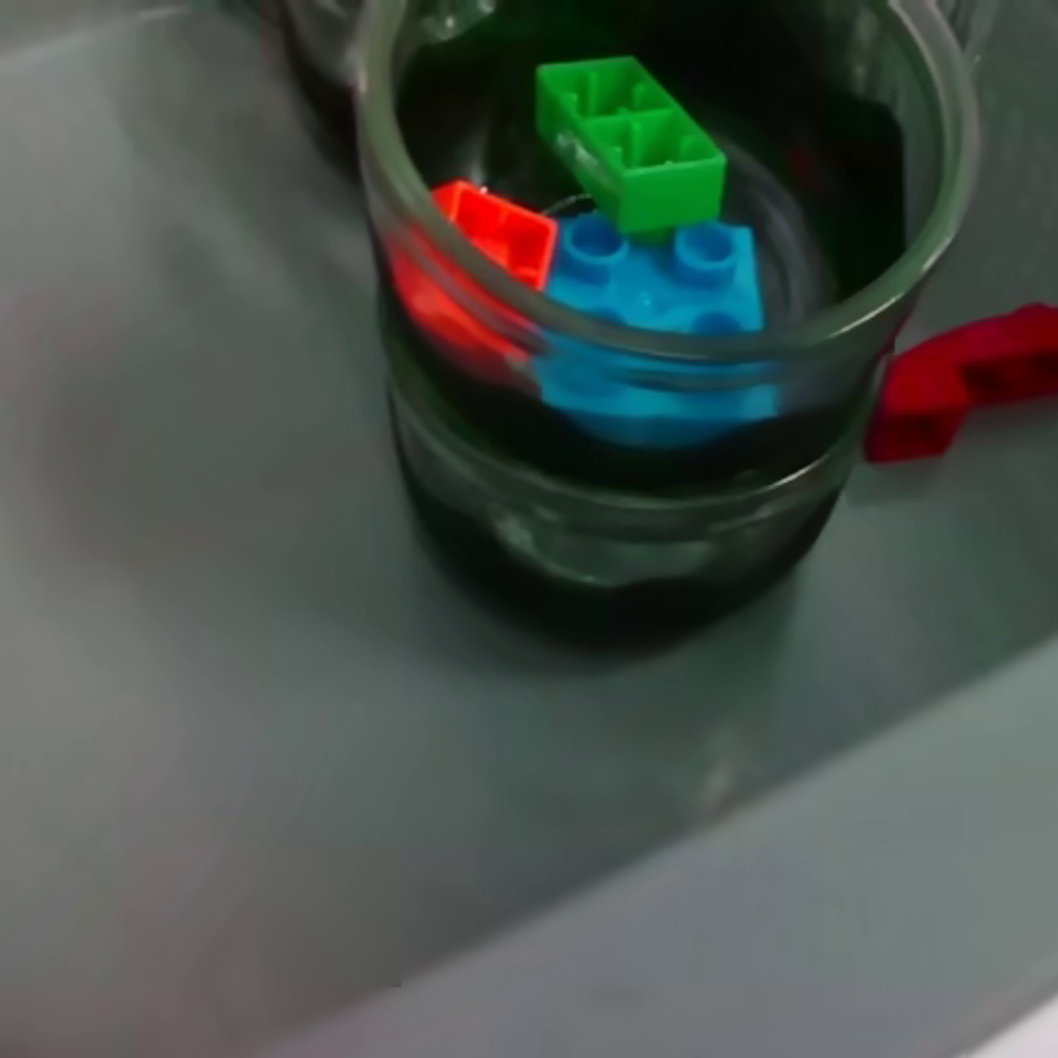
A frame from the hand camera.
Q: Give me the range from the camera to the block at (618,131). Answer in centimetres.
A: about 19.5 centimetres
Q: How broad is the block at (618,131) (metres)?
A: about 0.018 metres
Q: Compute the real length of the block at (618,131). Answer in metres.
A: about 0.032 metres
